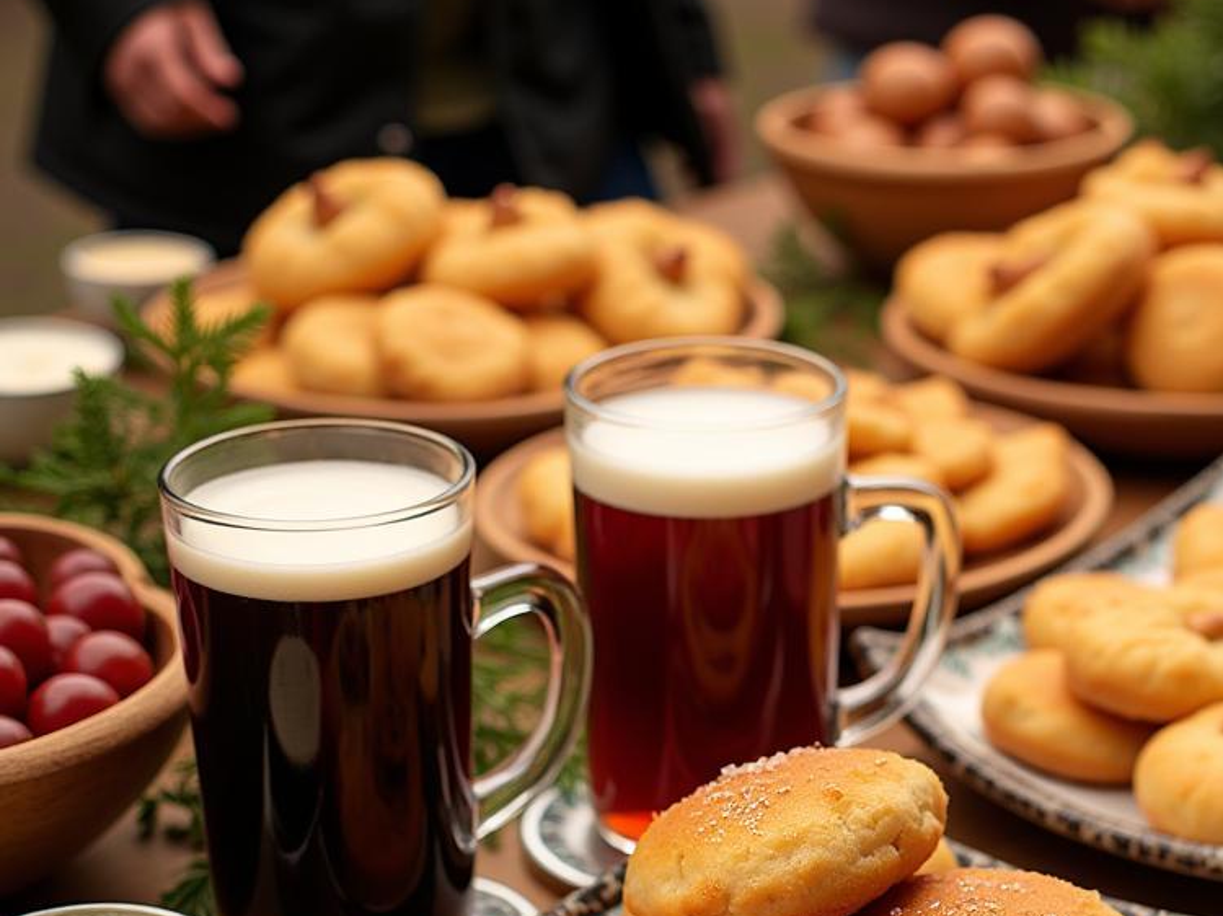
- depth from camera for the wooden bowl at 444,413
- 1.39 m.
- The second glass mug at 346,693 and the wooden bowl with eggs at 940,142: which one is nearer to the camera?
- The second glass mug.
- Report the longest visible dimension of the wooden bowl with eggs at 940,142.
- 0.20 m.
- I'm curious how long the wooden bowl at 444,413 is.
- 0.29 m.
